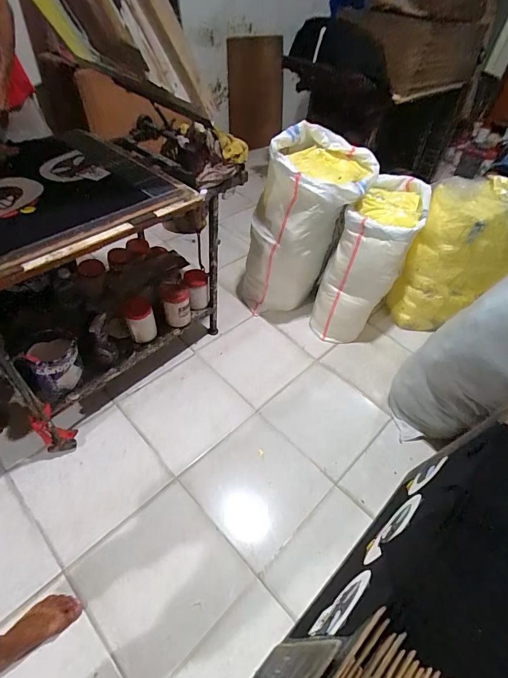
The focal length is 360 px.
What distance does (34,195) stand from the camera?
1138 millimetres

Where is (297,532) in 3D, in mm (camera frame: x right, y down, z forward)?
(140, 627, 1179)

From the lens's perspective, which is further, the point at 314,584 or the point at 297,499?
the point at 297,499

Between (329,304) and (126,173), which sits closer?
(126,173)

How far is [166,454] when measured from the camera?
132.9 centimetres

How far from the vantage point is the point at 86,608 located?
1015 millimetres

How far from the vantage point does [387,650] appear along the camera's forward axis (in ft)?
1.76

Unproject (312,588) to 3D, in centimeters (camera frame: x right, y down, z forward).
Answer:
(17.1, 72.7, 106.1)

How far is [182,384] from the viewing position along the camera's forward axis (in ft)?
5.09

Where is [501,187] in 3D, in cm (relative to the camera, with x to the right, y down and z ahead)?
(103.3, -63.1, 151.9)

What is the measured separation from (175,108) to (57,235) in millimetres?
574

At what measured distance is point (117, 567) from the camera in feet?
3.55

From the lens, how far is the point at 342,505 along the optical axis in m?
1.25

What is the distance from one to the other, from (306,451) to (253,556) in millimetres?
421

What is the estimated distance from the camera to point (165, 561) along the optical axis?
110.4 centimetres

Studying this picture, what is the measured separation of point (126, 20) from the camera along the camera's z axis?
94.0cm

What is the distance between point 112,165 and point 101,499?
3.667ft

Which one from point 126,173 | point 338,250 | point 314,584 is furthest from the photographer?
point 338,250

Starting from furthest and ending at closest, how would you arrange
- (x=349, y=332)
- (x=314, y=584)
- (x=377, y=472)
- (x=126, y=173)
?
(x=349, y=332) > (x=377, y=472) > (x=126, y=173) > (x=314, y=584)

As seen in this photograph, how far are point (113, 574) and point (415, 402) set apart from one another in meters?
1.18

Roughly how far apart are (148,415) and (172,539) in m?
0.47

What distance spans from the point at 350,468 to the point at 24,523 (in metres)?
1.12
